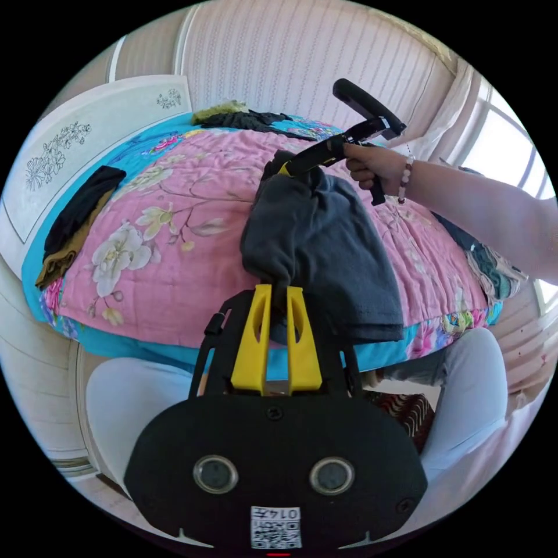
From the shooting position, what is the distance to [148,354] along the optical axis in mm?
170

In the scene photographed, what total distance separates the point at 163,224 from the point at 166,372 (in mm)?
212

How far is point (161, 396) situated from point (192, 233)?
0.22 meters

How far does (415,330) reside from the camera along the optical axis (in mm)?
229

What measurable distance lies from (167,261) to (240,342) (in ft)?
0.60

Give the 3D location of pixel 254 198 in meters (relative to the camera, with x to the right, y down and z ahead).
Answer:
(-0.045, -0.144, 0.252)

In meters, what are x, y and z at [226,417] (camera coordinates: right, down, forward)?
(-0.018, 0.045, 0.043)

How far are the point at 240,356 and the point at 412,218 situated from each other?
22.88 inches

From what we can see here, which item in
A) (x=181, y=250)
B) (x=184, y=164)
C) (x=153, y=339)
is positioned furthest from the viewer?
(x=184, y=164)

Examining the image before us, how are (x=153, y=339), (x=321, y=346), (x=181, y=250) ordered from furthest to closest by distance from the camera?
1. (x=181, y=250)
2. (x=153, y=339)
3. (x=321, y=346)

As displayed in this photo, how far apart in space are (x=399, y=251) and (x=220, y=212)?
0.34m

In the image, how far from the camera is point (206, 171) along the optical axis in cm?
30.2

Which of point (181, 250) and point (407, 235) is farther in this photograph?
point (407, 235)

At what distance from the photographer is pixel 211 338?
0.253 ft

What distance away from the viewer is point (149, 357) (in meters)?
0.17

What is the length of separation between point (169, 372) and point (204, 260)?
15.2 cm

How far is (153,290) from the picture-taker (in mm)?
169

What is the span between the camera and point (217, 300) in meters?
0.18

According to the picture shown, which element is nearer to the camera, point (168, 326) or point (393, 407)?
point (168, 326)

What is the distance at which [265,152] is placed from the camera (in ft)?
1.30

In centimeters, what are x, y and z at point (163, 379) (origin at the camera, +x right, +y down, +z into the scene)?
(-14.2, 11.6, 14.6)

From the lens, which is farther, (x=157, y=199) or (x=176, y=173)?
(x=176, y=173)

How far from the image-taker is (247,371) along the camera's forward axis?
6.3 cm
